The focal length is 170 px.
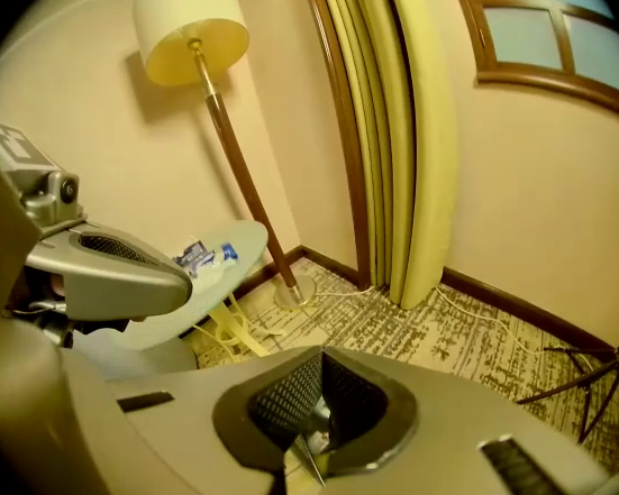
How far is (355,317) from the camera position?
0.763 meters

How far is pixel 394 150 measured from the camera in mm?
442

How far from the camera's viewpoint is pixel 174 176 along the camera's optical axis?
69.4 centimetres

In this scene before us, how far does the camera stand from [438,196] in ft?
1.415

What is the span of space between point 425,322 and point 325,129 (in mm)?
923

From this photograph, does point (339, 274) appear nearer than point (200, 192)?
No

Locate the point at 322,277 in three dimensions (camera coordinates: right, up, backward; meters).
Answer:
(0.085, -0.193, -1.059)

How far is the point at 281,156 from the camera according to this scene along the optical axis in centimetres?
91.5

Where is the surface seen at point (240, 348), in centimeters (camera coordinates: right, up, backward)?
(-35.7, -50.8, -75.2)

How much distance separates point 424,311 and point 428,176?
61.1 centimetres

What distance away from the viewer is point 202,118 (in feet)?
2.217

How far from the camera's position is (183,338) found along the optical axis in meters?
0.871

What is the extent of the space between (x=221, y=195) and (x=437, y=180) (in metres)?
0.969

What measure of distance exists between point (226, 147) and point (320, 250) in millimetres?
779

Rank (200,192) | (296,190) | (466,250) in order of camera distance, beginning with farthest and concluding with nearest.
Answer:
(296,190), (200,192), (466,250)

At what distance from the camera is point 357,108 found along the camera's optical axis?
0.464 m

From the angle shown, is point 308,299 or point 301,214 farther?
point 301,214

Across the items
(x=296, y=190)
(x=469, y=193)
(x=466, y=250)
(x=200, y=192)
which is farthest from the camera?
(x=296, y=190)

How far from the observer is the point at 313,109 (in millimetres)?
575

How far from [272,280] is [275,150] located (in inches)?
32.77

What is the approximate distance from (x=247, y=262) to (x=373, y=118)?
591 millimetres

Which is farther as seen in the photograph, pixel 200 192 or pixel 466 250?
pixel 200 192

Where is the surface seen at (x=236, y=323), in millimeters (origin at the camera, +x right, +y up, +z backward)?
(-240, -244, -499)
